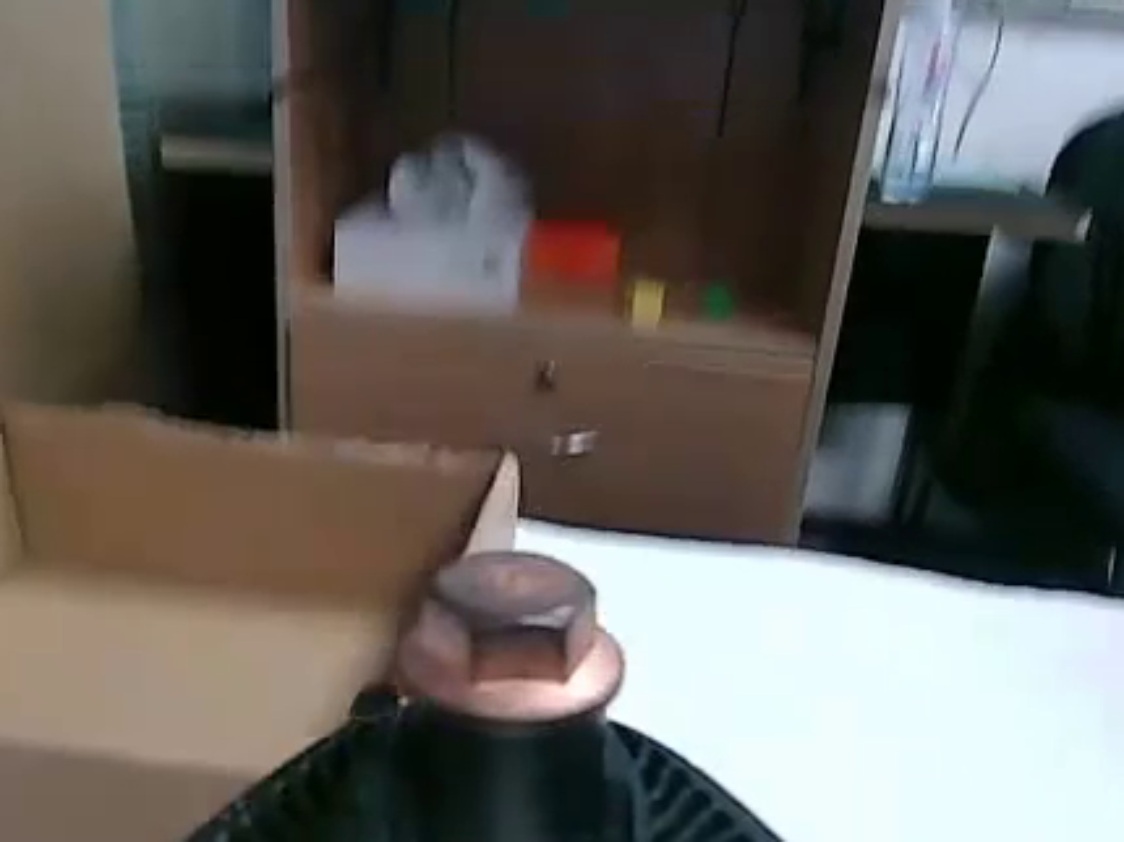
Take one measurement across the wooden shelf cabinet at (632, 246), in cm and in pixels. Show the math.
Real span: about 55.3 cm
Opposite edges: (277, 229), (851, 258)
Span in the image = sqrt((851 - 277)^2 + (258 - 229)^2) = 575 px
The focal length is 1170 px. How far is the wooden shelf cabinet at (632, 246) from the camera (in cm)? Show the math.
Distance from the camera = focal length * real span / span in the image = 1170 * 55.3 / 575 = 112.5 cm
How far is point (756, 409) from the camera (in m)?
1.120
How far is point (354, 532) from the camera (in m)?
0.341
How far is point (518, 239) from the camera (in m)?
1.180
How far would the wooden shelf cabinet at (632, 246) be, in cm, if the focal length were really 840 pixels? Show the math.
Distance from the camera = focal length * real span / span in the image = 840 * 55.3 / 575 = 80.8 cm
